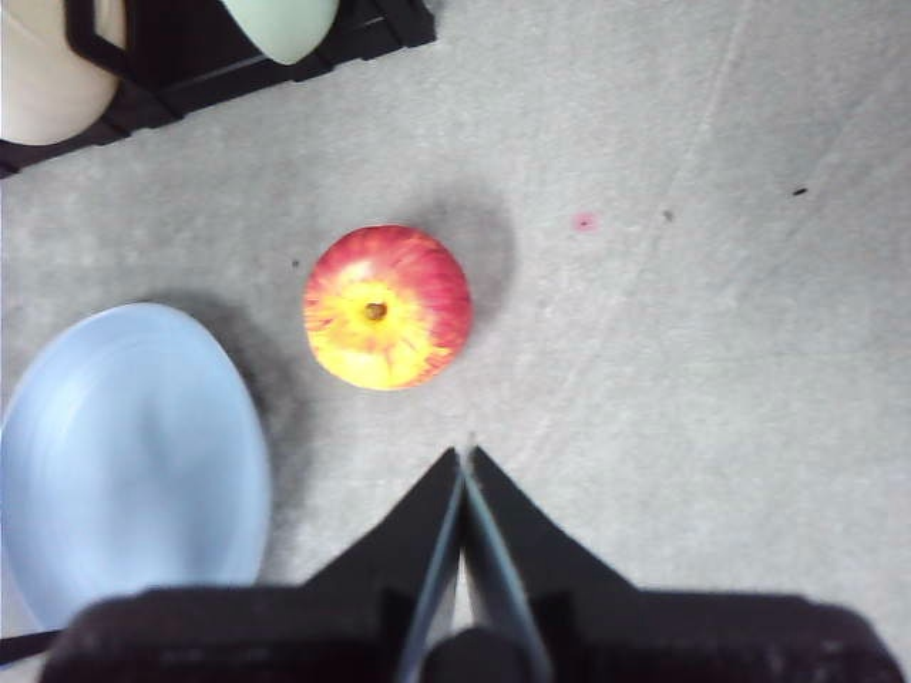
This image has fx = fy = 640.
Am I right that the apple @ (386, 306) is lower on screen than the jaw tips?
No.
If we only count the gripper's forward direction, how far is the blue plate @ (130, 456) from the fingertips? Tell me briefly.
The blue plate @ (130, 456): 22.2 cm.
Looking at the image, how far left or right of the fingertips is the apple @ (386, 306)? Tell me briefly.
Estimate: 3.4 cm to the left.
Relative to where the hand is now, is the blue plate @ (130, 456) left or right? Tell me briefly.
Pretty sure it's left.
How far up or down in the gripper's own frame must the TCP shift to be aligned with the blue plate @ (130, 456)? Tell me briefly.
Move 13.4 cm down.
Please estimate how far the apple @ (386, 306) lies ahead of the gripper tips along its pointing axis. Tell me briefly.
14.4 cm from the fingertips.
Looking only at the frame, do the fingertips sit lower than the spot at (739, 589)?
No.
